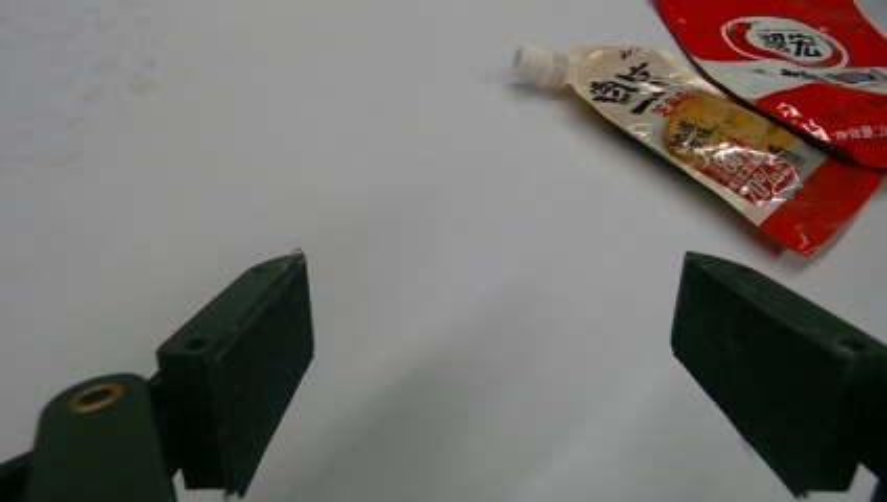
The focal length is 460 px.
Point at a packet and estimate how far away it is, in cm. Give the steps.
Pixel: (795, 191)
Endpoints: (551, 50), (847, 219)
Apparent size = √((847 − 551)² + (219 − 50)²) = 341 px
Physical size ≈ 15.3 cm
Distance = focal length × physical size ÷ apparent size = 460 × 15.3 ÷ 341 = 20.6 cm
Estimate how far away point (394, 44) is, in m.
0.270
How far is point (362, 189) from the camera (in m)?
0.195
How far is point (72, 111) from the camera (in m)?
0.212
